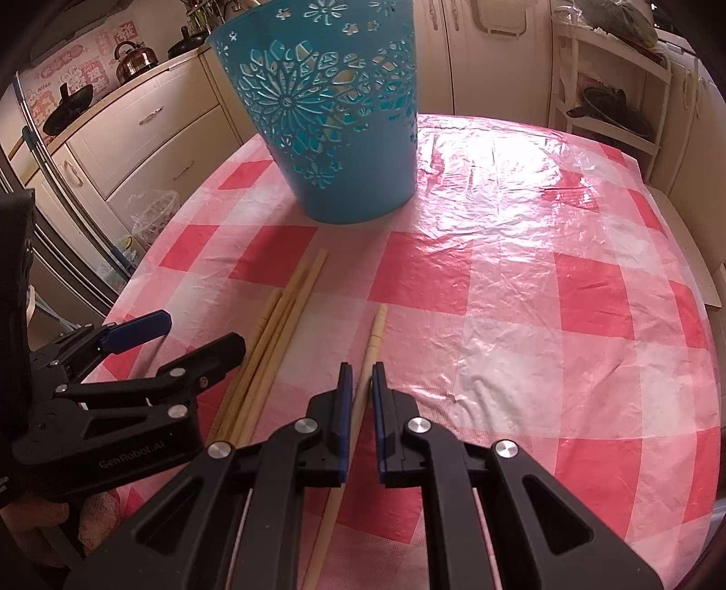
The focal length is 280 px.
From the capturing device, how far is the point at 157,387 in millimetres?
81

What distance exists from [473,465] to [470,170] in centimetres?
22.1

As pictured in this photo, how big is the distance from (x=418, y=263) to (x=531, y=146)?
0.201 metres

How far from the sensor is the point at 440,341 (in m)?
0.133

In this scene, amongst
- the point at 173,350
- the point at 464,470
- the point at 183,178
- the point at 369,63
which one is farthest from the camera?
the point at 183,178

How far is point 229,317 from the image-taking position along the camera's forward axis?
0.169 meters

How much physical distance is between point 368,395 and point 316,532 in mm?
71

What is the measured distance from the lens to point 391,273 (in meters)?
0.163

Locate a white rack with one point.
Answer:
(608, 82)

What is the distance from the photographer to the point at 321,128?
5.03 inches

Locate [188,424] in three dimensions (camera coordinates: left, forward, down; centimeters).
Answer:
(5.7, 7.3, 4.0)

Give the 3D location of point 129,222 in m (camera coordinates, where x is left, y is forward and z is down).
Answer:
(0.899, 0.757, -0.315)

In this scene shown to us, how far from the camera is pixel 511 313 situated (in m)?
0.132

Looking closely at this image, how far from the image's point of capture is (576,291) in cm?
12.8

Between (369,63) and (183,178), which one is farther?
(183,178)

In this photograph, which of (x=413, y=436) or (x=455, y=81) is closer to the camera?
(x=413, y=436)

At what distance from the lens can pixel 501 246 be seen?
0.517ft

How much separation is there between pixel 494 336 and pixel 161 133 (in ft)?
4.532
